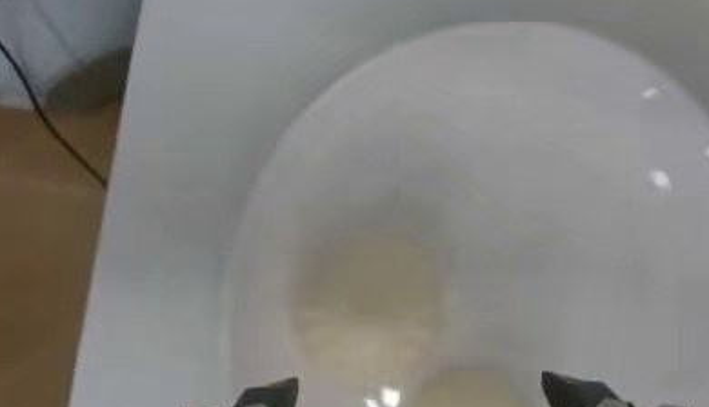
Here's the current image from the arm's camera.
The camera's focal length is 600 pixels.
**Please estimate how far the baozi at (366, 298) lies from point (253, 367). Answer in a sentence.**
The real-world distance between the baozi at (366, 298) and point (253, 367) is approximately 0.070 m.

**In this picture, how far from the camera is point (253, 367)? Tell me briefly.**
From the lens, point (253, 367) is about 0.313 m away.

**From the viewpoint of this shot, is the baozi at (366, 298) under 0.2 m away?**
nope

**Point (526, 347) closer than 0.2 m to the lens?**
nope

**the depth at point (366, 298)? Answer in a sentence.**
As far as I can tell, point (366, 298) is 0.327 m from the camera.

